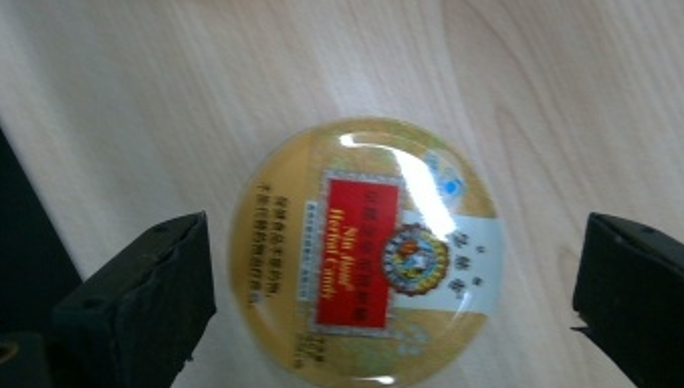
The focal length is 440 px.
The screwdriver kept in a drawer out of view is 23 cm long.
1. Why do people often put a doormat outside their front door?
People use a doormat to wipe dirt off their shoes before going inside.
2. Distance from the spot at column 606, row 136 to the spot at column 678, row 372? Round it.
About 0.09 metres.
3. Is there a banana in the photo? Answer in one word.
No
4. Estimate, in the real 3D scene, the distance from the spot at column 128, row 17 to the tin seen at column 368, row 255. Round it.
About 0.10 metres.
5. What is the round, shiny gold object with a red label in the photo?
It is a tin of Nin Jiom herbal candy.
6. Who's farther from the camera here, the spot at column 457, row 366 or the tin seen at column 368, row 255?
The spot at column 457, row 366.
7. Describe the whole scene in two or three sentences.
A round gold tin with a red label and Chinese writing lies on a pale wood-grain surface. Two black gripper fingers reach in from the left and right sides. The far left edge of the view is dark.
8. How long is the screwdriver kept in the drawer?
The screwdriver is 23 cm long.
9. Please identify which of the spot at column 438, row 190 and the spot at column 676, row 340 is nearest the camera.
The spot at column 676, row 340.
